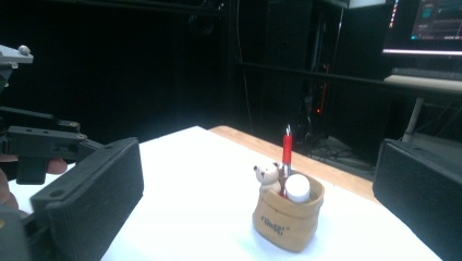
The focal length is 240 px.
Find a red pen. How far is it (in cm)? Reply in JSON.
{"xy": [288, 137], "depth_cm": 32.1}
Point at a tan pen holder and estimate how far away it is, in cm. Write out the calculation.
Pixel: (284, 219)
Edge pixels: (259, 199), (318, 219)
Span in pixels = √((318 - 259)² + (219 - 199)²) = 62 px
True span ≈ 7.3 cm
Depth = focal length × true span / span in pixels = 240 × 7.3 / 62 = 28.3 cm
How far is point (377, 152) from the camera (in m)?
1.631
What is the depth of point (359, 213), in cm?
36.1
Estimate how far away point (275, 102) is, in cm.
155.0
